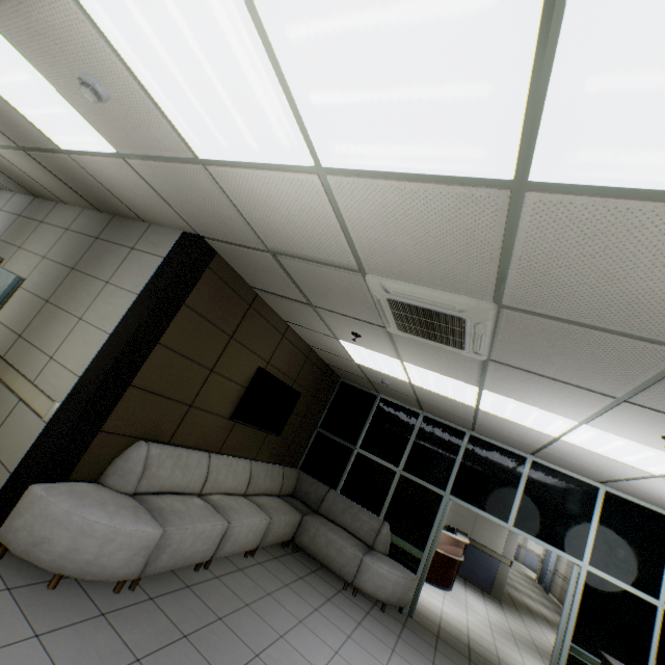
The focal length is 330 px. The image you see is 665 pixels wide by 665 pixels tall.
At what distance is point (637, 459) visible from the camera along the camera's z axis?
144 inches

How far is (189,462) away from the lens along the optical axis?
417 centimetres

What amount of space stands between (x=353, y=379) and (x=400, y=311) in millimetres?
4574

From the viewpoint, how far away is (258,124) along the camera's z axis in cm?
172

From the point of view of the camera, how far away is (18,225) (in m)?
5.27

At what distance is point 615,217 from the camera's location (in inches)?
51.3

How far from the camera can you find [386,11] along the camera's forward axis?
3.43ft

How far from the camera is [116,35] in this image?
1625 millimetres

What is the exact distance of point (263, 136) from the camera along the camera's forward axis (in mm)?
1790

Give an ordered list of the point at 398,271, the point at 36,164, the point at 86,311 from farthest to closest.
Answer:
the point at 36,164 > the point at 86,311 > the point at 398,271

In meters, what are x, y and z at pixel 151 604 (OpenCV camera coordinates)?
(-1.67, 2.50, 3.06)

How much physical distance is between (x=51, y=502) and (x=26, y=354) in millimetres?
1850

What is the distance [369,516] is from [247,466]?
103 inches

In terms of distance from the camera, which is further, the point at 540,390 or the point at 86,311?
the point at 86,311

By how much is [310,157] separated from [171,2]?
79 cm

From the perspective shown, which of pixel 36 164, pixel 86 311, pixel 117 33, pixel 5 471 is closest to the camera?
pixel 117 33

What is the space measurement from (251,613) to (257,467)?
7.03 feet

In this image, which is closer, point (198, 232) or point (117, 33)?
point (117, 33)

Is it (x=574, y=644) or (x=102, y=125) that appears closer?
(x=102, y=125)

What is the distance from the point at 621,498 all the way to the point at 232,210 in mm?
7112

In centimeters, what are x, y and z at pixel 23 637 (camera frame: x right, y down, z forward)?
(-207, 204, 222)

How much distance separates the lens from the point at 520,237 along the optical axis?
161 cm

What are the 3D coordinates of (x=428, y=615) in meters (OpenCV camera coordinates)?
(1.74, 5.12, 6.02)
